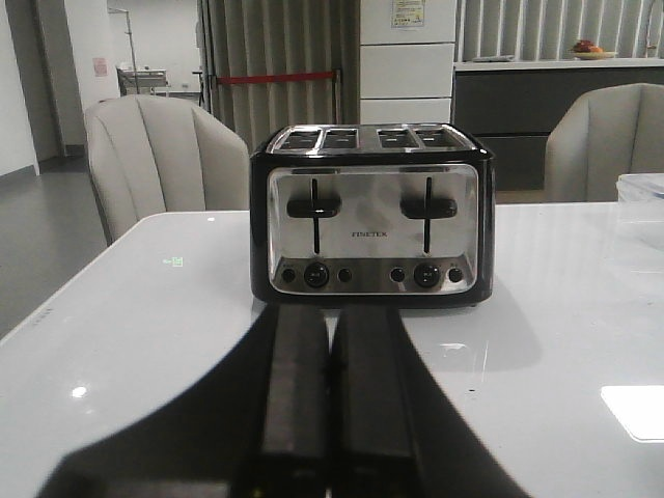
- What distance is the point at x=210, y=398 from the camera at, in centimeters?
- Around 8.0 centimeters.
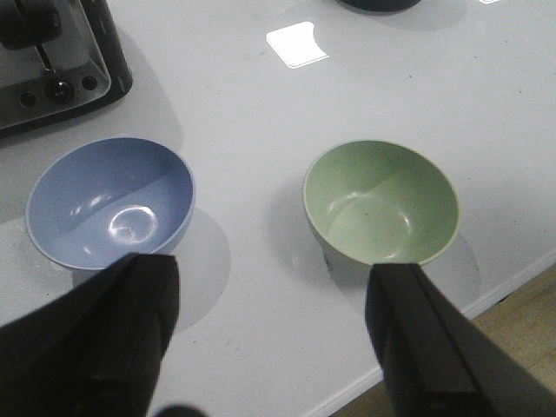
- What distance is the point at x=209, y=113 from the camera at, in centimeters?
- Around 49.9 centimeters.
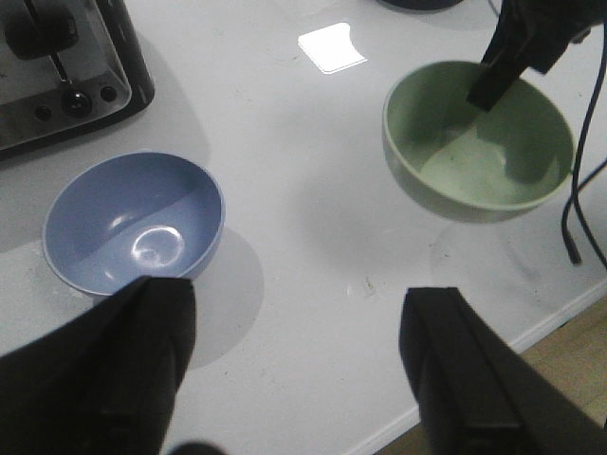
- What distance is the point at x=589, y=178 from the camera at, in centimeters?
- Around 45.9 centimeters.
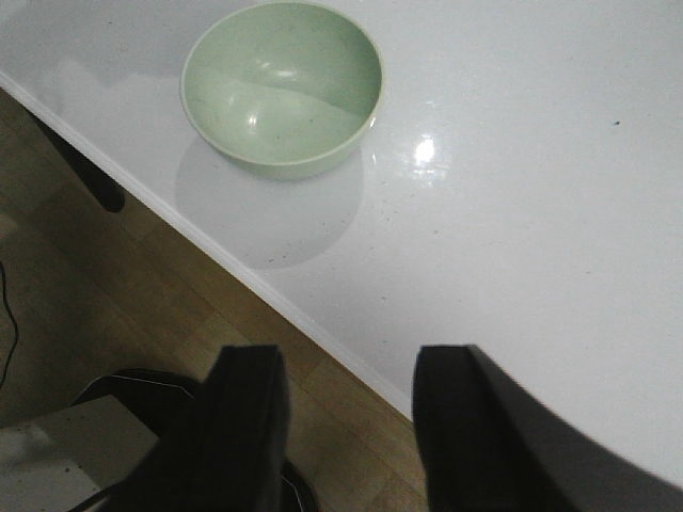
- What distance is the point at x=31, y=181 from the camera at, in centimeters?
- Around 127.0 centimeters.
